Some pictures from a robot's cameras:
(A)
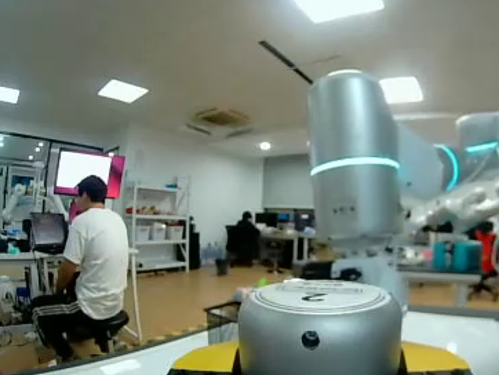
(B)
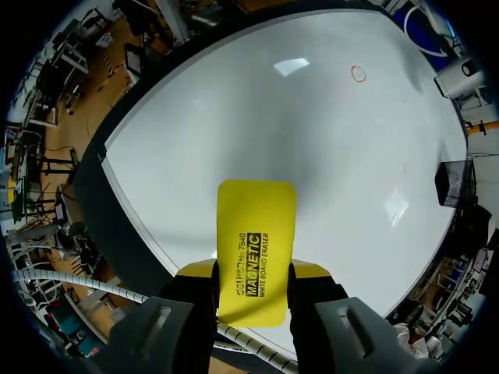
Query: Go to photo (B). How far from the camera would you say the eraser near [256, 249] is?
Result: 0.3 ft
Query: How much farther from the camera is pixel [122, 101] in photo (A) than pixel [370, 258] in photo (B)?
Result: 12.3 ft
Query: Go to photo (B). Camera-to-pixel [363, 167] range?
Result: 0.6 ft
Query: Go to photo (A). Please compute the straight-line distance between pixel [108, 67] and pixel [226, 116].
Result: 6.9 ft
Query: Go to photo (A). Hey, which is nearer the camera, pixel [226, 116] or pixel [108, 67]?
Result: pixel [108, 67]
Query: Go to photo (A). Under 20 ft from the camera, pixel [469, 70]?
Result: yes
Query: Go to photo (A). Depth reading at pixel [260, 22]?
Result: 7.4 ft
